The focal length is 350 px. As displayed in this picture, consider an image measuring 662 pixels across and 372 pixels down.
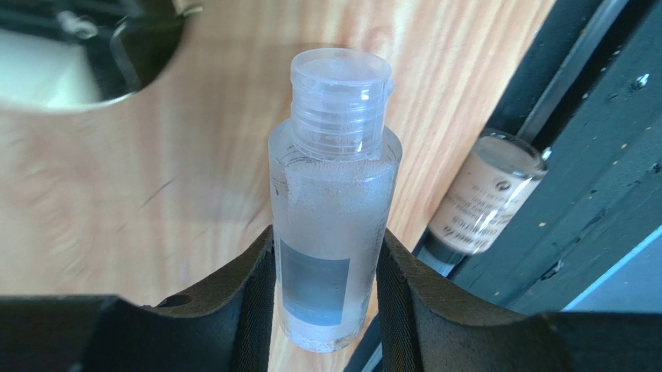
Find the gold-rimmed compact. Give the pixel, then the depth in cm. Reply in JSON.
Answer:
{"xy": [70, 62], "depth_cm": 9.2}

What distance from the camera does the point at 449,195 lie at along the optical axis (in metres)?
0.166

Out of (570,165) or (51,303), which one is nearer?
(51,303)

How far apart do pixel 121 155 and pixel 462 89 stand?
12.6 centimetres

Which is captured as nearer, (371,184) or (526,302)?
(371,184)

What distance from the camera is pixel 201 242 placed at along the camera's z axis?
0.158 metres

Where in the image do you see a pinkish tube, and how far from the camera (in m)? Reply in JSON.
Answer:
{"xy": [484, 199], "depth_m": 0.154}

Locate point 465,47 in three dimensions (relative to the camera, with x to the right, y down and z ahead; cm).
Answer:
(4.6, -4.8, 12.0)

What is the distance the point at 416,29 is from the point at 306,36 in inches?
1.41

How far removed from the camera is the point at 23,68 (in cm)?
9.4

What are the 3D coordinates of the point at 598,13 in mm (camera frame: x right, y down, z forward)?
(99, -64, 129)

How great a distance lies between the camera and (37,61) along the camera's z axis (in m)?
0.091

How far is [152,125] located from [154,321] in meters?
0.093

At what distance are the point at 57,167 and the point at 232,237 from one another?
0.232 feet

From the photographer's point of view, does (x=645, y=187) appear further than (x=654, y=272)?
No

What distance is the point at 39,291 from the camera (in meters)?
0.159

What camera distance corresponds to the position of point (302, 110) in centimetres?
9.7

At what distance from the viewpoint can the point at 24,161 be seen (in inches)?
4.64

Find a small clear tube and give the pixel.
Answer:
(336, 196)

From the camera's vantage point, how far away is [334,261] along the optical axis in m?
0.118
